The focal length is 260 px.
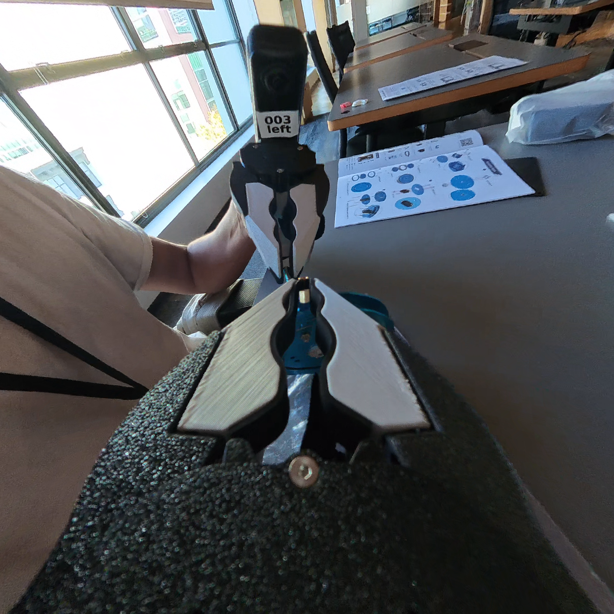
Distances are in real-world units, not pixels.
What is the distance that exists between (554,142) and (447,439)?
2.072 feet

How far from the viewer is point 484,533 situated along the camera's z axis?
0.142 ft

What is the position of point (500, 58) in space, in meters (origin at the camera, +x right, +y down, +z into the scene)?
(0.710, -0.910, 0.944)

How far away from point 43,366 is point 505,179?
0.63 metres

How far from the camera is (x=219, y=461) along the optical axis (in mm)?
60

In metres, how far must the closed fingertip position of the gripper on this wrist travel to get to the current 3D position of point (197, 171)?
2.98

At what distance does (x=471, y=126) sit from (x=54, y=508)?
1.88 meters

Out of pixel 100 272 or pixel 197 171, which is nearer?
pixel 100 272

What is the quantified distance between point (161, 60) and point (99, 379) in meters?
3.19

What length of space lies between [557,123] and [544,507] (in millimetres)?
574

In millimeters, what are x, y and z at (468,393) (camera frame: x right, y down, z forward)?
(134, 72, 214)

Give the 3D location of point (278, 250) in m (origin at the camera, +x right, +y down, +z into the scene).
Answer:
(-0.022, -0.043, 0.199)

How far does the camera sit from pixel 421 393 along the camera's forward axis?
72mm

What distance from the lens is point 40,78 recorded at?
1.41 meters

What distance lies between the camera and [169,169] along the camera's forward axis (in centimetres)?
229.8

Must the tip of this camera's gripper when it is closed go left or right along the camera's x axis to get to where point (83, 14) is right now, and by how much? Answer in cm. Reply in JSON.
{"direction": "left", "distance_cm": 142.4}

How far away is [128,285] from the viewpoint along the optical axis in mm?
370

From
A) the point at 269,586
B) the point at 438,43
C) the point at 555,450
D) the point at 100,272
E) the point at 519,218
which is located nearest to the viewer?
the point at 269,586

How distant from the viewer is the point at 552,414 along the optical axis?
189 mm

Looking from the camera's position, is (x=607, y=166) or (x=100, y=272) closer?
(x=100, y=272)

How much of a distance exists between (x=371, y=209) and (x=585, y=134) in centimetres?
36.0

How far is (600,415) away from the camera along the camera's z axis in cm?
18.2

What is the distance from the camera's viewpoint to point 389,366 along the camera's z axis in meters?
0.08

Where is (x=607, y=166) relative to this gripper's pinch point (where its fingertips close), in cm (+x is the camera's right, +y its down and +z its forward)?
(42.9, -18.5, 21.6)

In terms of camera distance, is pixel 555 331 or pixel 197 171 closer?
pixel 555 331

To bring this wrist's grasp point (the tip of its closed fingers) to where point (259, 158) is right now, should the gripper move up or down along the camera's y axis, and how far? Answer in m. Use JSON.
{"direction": "up", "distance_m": 0.125}

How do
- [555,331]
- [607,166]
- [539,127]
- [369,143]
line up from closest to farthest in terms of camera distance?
[555,331], [607,166], [539,127], [369,143]
